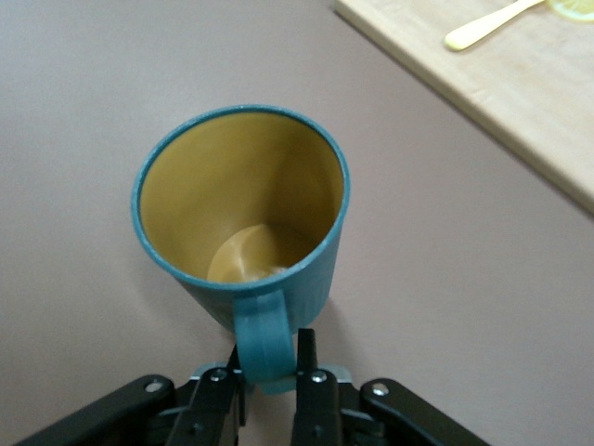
* **nearer the camera, the handle at (x=266, y=339) or pixel (x=552, y=281):** the handle at (x=266, y=339)
* **true distance the cup at (x=241, y=205) to the handle at (x=266, y=339):** 10.4 cm
* **closer to camera (the cup at (x=241, y=205) vs pixel (x=476, y=158)):** the cup at (x=241, y=205)
